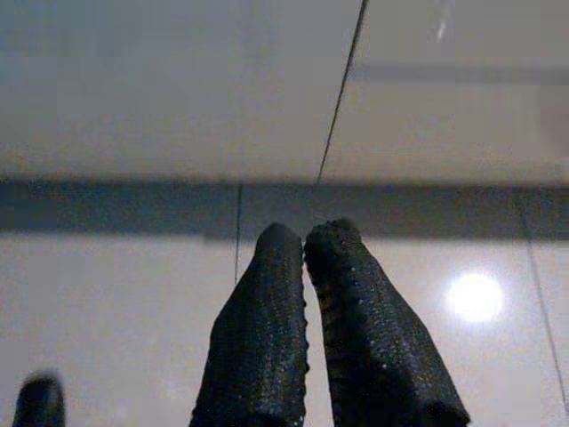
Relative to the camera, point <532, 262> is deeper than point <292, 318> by 618mm.
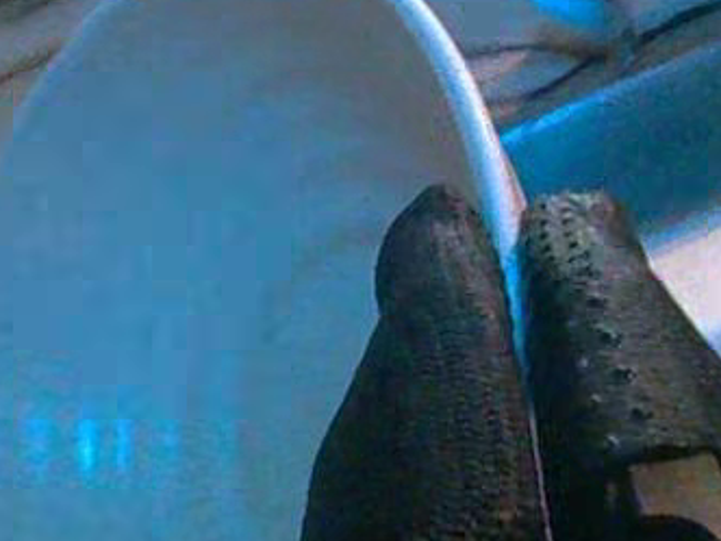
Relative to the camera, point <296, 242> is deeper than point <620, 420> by 119mm.
